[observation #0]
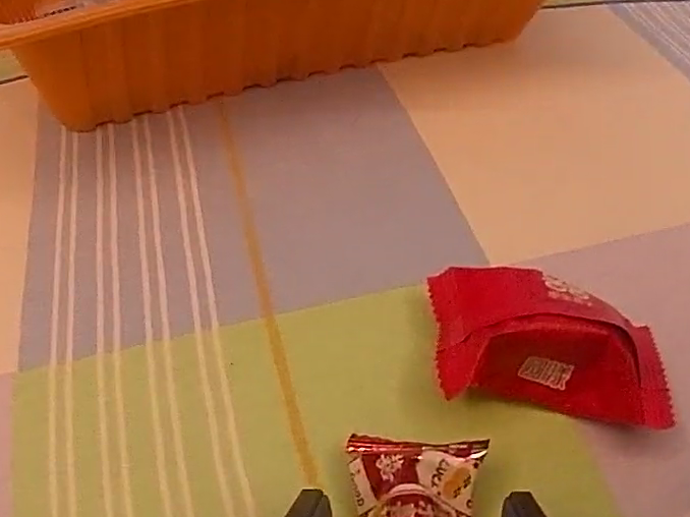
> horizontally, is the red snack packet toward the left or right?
right
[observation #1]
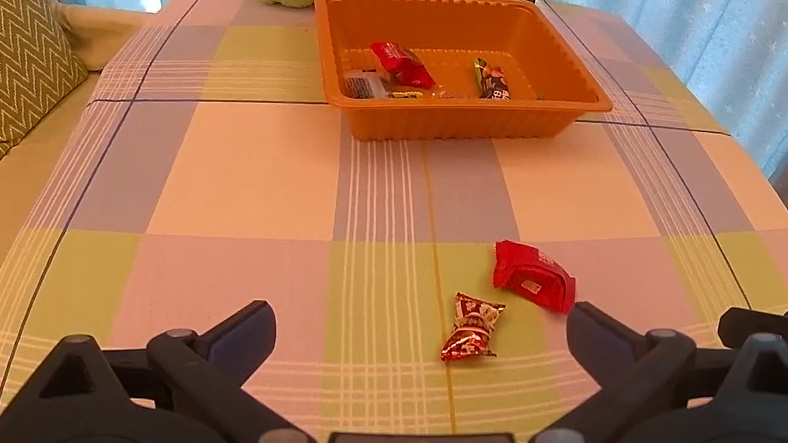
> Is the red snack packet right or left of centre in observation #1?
right
